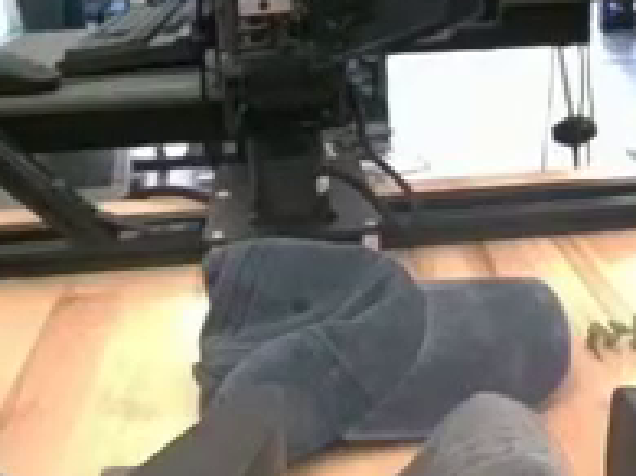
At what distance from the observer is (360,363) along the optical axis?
1.625 feet

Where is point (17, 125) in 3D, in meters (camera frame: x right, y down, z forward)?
(-0.296, -0.111, 1.060)

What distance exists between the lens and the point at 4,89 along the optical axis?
1.095m

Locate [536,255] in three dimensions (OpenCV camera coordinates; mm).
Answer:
(152, 13, 728)

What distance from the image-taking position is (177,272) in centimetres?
74.6

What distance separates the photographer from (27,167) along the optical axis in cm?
75.0

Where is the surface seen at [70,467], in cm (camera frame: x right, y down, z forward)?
(-11.6, 10.8, 49.9)

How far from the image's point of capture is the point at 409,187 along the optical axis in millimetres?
785

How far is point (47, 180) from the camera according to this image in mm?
754

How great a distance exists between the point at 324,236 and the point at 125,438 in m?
0.257

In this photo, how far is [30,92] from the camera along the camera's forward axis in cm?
109.7

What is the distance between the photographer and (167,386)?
573mm

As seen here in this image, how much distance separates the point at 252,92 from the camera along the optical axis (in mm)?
736

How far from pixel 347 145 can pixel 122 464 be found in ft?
1.134
